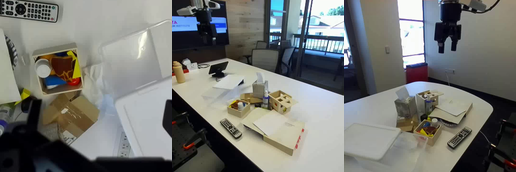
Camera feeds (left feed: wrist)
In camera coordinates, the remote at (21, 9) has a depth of 61.1 cm.
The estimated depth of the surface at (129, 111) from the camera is 66.8 cm.
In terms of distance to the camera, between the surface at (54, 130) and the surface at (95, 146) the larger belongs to the surface at (95, 146).
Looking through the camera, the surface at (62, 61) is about 63.8 cm away.
